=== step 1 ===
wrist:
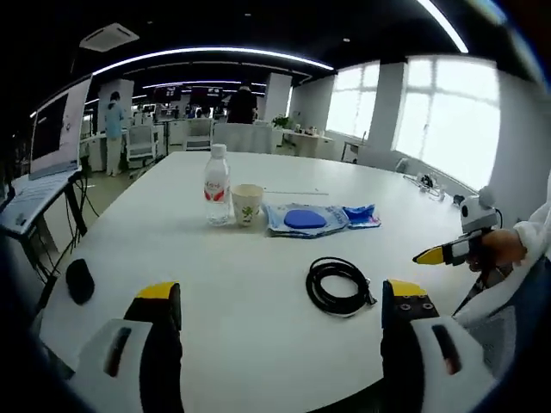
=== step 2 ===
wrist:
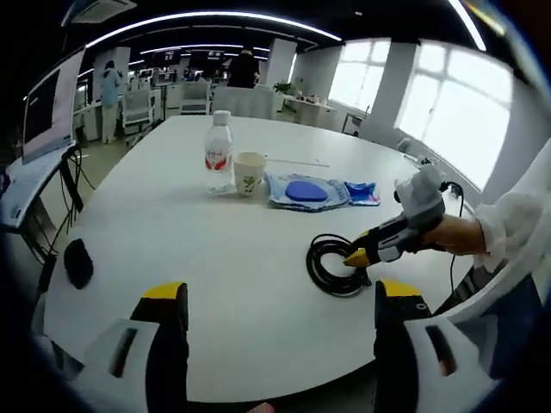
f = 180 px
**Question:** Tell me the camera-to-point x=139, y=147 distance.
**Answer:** 49.3 cm

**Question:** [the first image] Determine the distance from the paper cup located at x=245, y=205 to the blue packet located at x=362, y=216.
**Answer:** 34.1 cm

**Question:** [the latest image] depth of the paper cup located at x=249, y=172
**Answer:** 35.3 cm

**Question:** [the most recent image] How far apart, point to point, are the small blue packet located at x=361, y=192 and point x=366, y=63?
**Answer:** 390.6 cm

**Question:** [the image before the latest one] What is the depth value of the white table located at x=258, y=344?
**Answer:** 17.6 cm

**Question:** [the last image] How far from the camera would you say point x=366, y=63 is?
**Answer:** 260.9 cm

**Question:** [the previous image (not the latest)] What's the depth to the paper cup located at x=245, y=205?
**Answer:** 37.2 cm

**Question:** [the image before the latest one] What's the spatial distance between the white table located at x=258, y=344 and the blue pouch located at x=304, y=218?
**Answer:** 31.7 cm

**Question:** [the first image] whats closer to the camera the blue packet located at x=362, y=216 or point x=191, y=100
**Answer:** the blue packet located at x=362, y=216

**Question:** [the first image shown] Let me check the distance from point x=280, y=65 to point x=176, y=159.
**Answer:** 527.3 cm

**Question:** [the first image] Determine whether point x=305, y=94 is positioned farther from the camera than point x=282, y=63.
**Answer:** yes

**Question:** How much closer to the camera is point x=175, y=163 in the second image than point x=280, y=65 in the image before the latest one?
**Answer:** 384.5 cm

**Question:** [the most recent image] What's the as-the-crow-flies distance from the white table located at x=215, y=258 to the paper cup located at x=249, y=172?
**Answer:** 17.8 cm

